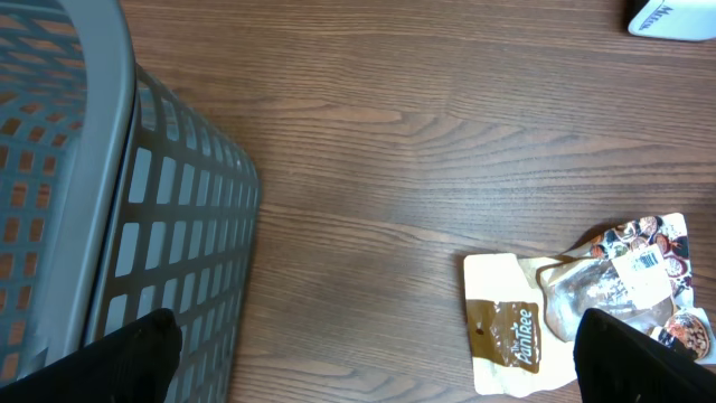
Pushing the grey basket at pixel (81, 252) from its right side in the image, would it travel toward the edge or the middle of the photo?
the edge
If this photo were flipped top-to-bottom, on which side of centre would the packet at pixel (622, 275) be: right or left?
right
